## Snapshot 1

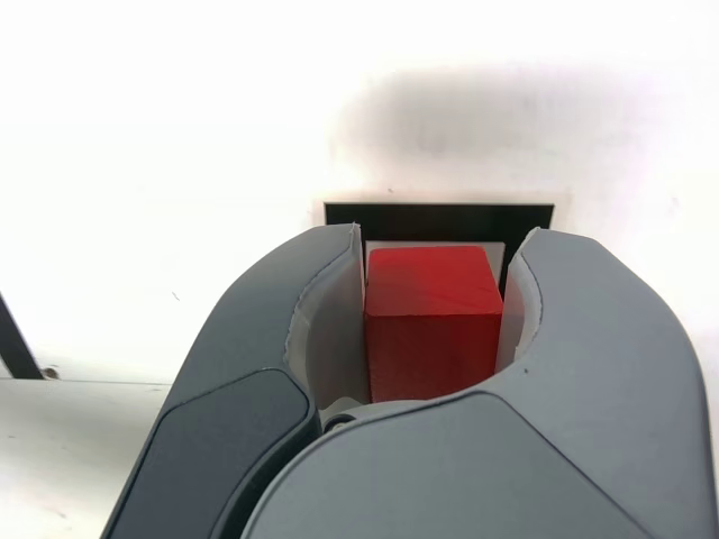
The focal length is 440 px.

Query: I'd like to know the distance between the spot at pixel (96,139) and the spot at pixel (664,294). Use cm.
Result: 26.2 cm
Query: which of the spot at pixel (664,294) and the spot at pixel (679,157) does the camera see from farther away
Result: the spot at pixel (664,294)
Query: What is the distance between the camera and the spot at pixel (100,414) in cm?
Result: 26.5 cm
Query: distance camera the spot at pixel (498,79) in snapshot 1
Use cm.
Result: 16.1 cm
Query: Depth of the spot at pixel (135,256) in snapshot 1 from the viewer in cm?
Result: 20.8 cm
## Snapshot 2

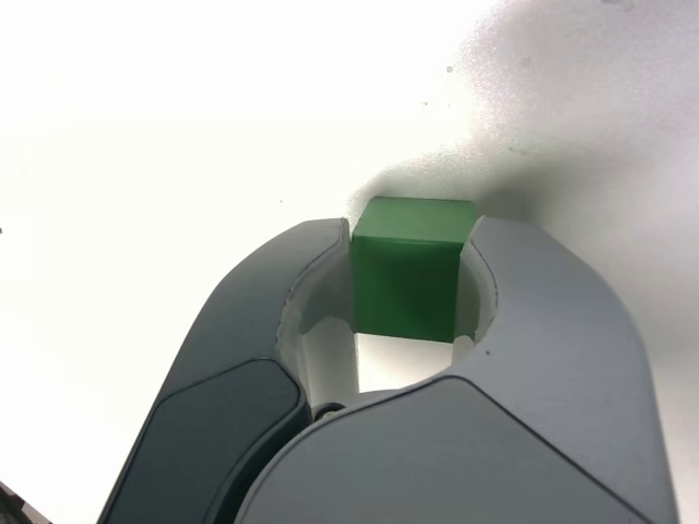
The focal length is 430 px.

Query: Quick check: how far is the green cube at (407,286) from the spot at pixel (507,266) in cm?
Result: 4.4 cm
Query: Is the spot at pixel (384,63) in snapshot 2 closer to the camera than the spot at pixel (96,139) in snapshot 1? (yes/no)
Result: yes
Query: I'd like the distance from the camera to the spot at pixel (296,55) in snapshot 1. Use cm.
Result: 16.1 cm
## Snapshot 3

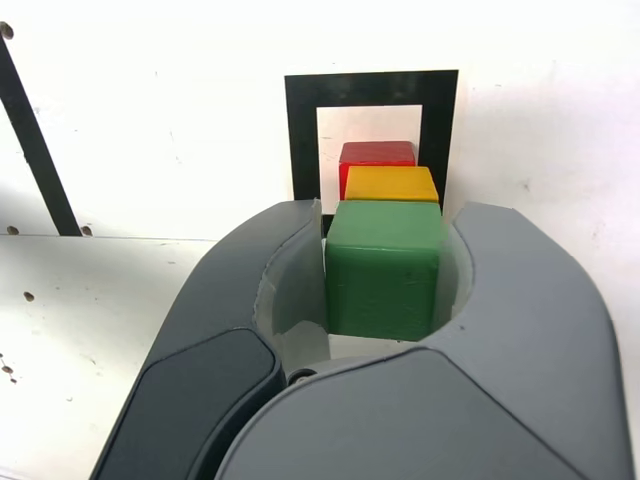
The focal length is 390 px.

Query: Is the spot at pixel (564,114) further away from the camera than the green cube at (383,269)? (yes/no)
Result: yes
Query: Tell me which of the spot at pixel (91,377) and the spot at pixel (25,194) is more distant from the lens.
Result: the spot at pixel (91,377)
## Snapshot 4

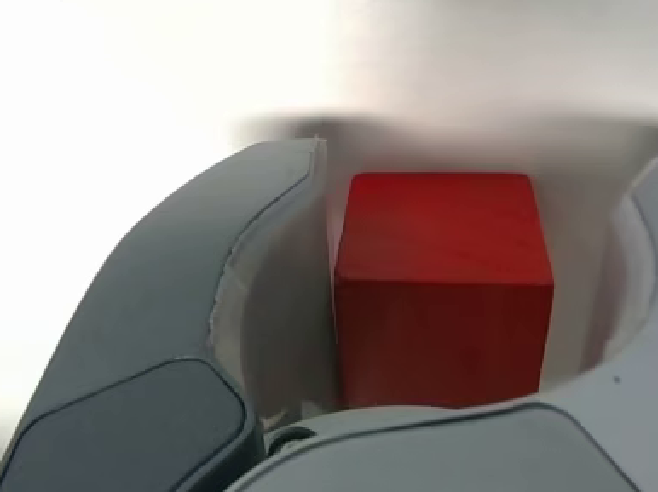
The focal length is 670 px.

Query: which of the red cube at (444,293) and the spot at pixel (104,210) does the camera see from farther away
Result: the spot at pixel (104,210)
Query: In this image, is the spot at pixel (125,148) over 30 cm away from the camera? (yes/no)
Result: no
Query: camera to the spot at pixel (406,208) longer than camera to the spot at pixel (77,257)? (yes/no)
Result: no
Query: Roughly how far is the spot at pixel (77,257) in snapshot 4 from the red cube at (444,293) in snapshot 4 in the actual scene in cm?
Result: 11.0 cm
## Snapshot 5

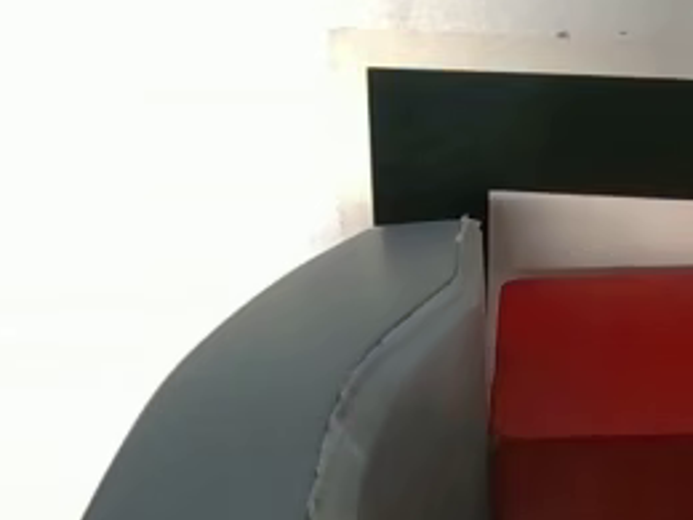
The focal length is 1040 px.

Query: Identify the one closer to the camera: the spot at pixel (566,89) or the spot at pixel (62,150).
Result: the spot at pixel (566,89)
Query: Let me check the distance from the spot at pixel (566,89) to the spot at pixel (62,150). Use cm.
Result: 7.9 cm
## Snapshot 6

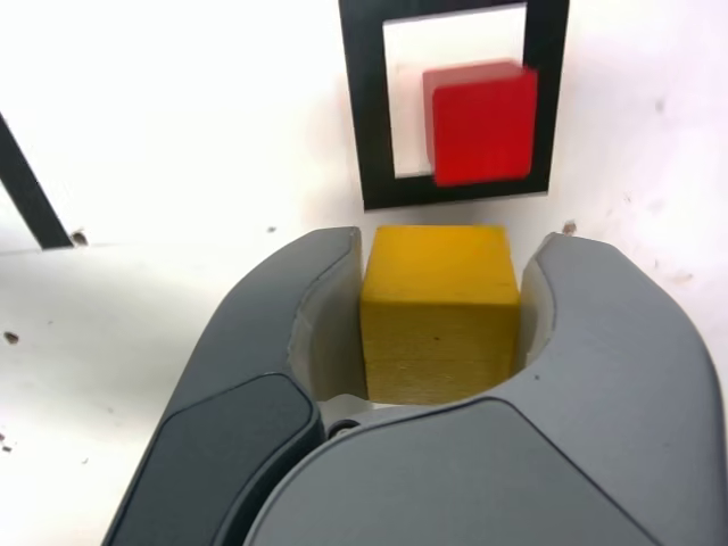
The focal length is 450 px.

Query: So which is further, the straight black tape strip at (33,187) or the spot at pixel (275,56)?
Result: the straight black tape strip at (33,187)
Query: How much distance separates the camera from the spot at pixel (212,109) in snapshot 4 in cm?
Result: 15.0 cm
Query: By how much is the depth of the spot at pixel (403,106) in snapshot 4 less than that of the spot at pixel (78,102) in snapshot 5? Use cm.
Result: 2.3 cm
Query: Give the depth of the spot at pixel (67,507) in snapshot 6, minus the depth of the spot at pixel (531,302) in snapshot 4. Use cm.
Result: 29.1 cm
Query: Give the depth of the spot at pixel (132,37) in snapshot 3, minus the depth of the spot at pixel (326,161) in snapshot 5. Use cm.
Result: 6.3 cm
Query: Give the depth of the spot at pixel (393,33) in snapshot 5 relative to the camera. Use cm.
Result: 15.1 cm
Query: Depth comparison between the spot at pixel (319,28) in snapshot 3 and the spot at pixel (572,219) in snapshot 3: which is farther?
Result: the spot at pixel (572,219) in snapshot 3
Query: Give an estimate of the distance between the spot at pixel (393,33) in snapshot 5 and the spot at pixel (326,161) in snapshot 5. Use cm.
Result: 2.3 cm
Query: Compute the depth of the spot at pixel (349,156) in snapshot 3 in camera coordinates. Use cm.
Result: 21.7 cm
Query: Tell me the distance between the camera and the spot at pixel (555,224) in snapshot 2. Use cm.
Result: 15.6 cm
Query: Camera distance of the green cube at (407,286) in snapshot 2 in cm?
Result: 12.7 cm
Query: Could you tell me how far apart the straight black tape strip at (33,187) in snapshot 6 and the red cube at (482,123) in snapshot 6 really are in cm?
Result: 23.1 cm
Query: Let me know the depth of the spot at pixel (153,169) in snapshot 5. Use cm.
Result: 17.0 cm
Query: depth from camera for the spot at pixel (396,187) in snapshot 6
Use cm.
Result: 23.2 cm
